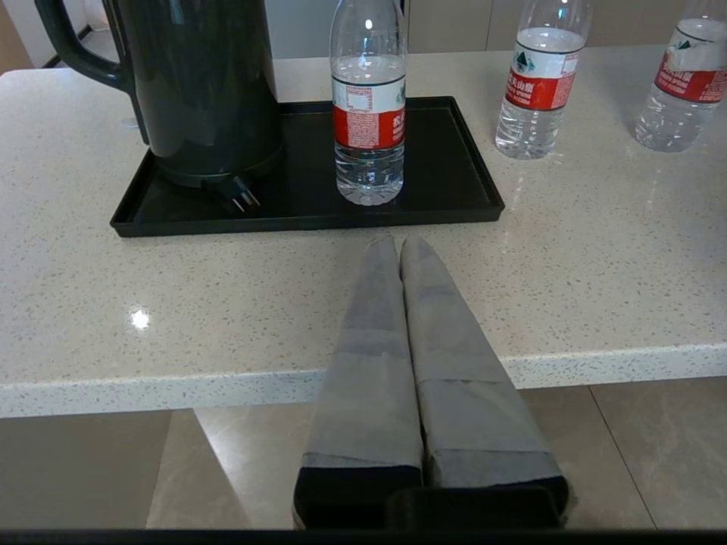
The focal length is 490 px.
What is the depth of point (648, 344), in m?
0.343
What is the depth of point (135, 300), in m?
0.388
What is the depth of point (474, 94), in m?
0.654
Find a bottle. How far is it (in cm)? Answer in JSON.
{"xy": [366, 25], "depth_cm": 36.4}
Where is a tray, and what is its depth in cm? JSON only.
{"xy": [450, 195], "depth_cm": 47.7}
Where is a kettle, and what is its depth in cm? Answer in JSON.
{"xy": [191, 70], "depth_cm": 41.7}
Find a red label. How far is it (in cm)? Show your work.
Position in the image: (700, 85)
Edges: (658, 71), (725, 90)
Size in pixels = √((725 - 658)² + (90 - 71)²) = 70 px
Real size ≈ 6.7 cm
Depth = focal length · real size / size in pixels = 490 · 6.7 / 70 = 46.9 cm
